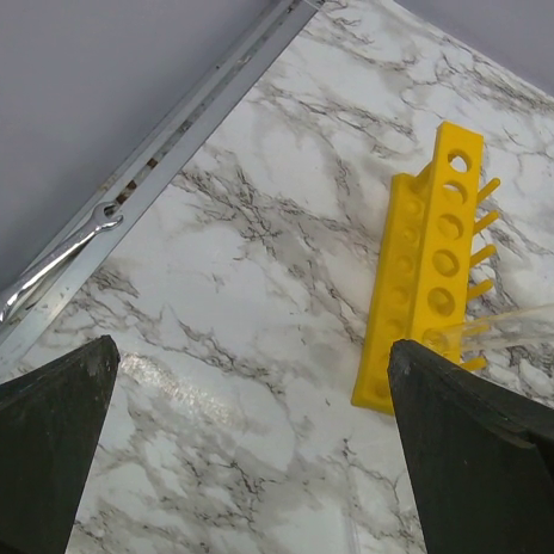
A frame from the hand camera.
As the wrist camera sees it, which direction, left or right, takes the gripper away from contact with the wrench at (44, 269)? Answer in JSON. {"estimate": "right"}
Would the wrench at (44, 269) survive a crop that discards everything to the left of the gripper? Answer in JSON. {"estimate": "no"}
